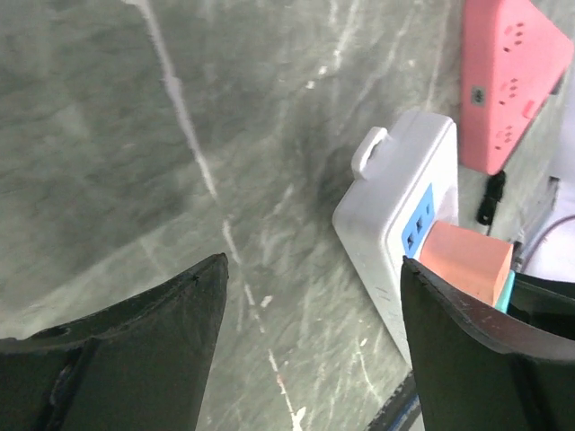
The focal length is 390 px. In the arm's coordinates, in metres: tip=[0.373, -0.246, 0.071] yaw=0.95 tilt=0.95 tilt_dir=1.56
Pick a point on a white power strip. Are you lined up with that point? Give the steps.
White power strip: pixel (400, 197)
Where the gripper would land if lowered straight down: (224, 222)
Offset right in the picture ≈ 0.051 m
Offset up in the picture ≈ 0.015 m
Picture right, in the arm's axes = (cos(yaw), sin(yaw)) = (cos(0.95), sin(0.95)) = (0.582, 0.813)
Picture up, in the arm's axes = (-sin(yaw), cos(yaw)) = (-0.813, 0.582)
Move = offset right × picture right + offset up × picture up = 0.051 × (0.582, 0.813) + 0.015 × (-0.813, 0.582) = (0.017, 0.050) m
Target = tip + move = (0.373, -0.246) + (0.017, 0.050) = (0.390, -0.196) m
Distance to move = √(0.017² + 0.050²) = 0.053 m
Lined up (within 0.02 m)? 0.053 ≥ 0.02, so no
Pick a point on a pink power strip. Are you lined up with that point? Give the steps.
Pink power strip: pixel (516, 47)
Where the gripper would land if lowered straight down: (224, 222)
Offset right in the picture ≈ 0.236 m
Offset up in the picture ≈ 0.081 m
Picture right, in the arm's axes = (cos(yaw), sin(yaw)) = (cos(0.95), sin(0.95)) = (0.582, 0.813)
Picture up, in the arm's axes = (-sin(yaw), cos(yaw)) = (-0.813, 0.582)
Move = offset right × picture right + offset up × picture up = 0.236 × (0.582, 0.813) + 0.081 × (-0.813, 0.582) = (0.071, 0.239) m
Target = tip + move = (0.373, -0.246) + (0.071, 0.239) = (0.444, -0.007) m
Distance to move = √(0.071² + 0.239²) = 0.249 m
Lined up (within 0.02 m)? 0.249 ≥ 0.02, so no
